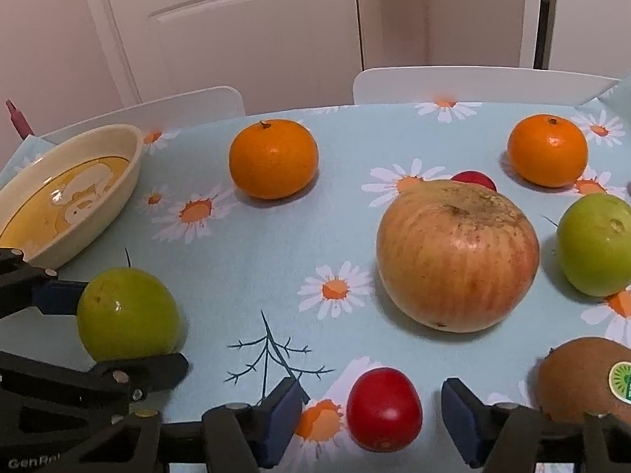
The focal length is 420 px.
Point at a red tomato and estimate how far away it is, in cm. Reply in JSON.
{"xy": [383, 402], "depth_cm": 15.1}
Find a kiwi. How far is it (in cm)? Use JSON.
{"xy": [599, 377], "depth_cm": 13.9}
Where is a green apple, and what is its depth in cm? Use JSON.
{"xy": [601, 236], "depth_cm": 17.6}
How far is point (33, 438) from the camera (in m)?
0.085
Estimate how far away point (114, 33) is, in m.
0.932
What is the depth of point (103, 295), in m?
0.161
